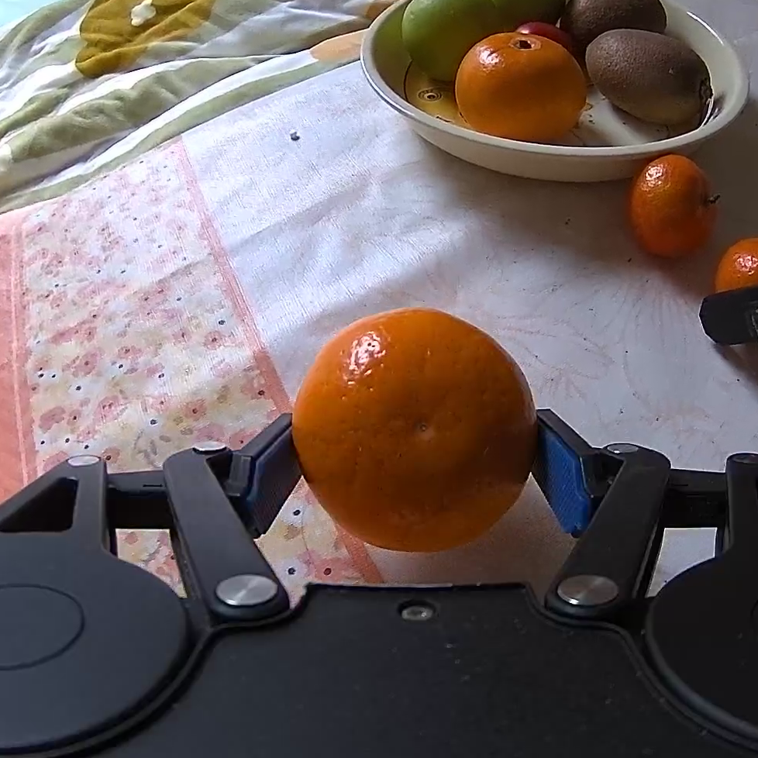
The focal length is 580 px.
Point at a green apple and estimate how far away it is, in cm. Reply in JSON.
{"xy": [449, 15], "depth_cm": 26.6}
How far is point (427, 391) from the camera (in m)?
0.120
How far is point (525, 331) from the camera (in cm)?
20.6
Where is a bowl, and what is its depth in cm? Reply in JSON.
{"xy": [604, 155], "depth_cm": 20.8}
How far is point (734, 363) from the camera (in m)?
0.187
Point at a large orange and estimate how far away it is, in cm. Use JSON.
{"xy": [415, 439], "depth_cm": 11.7}
